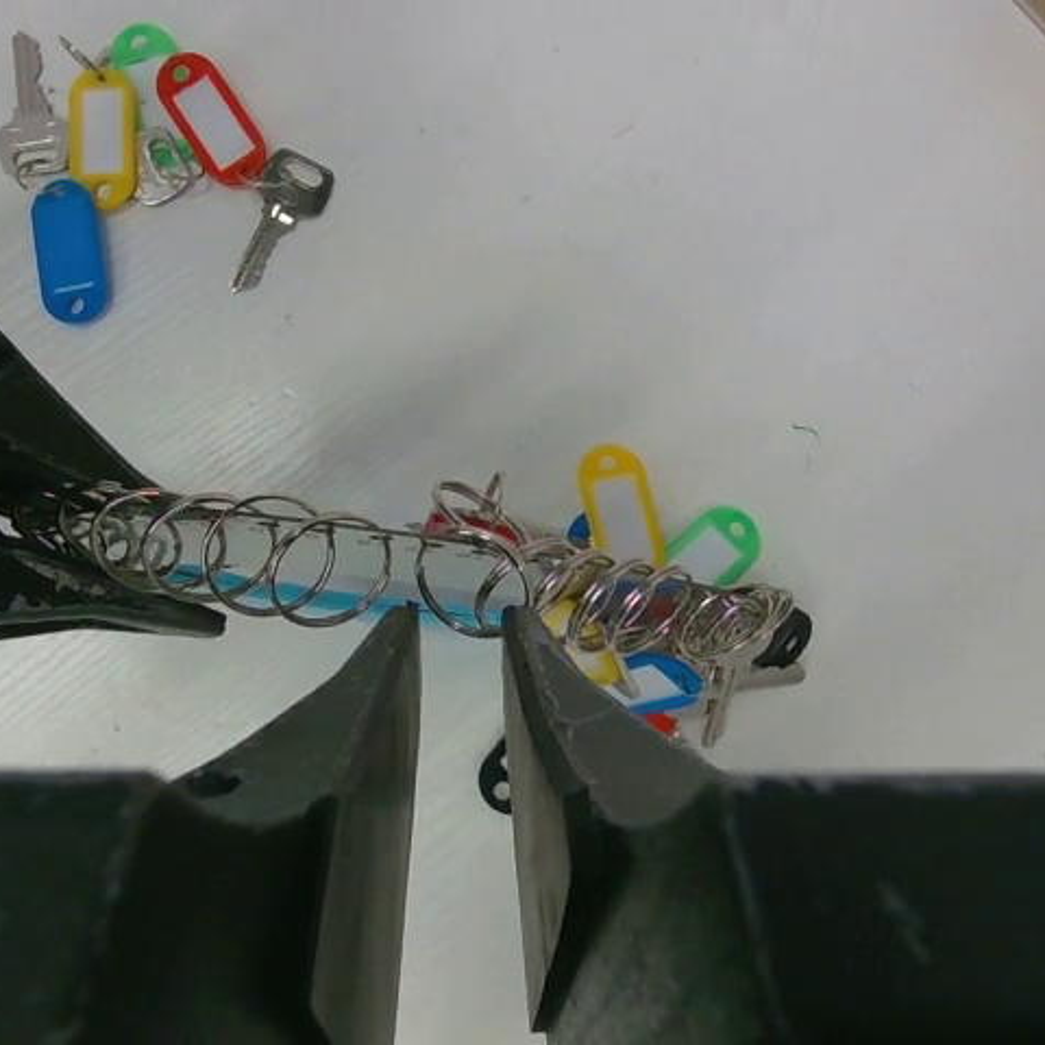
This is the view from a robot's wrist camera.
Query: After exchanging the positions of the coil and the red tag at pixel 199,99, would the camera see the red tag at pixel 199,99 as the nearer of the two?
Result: Yes
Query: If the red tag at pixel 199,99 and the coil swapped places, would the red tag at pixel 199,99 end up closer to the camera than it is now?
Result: Yes
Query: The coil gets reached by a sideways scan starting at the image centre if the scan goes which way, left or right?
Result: Left
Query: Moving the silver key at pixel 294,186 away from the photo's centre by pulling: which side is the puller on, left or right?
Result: Left
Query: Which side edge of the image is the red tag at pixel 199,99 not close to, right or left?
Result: Right
